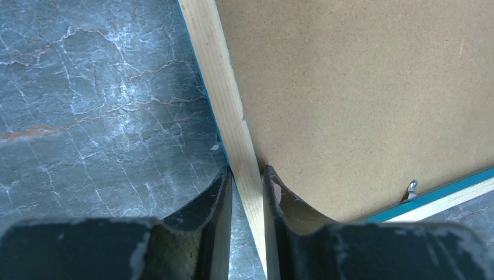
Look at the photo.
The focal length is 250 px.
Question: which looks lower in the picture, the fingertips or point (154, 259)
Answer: point (154, 259)

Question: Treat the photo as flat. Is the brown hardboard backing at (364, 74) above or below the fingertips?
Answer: above

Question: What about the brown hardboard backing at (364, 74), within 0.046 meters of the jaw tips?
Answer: no

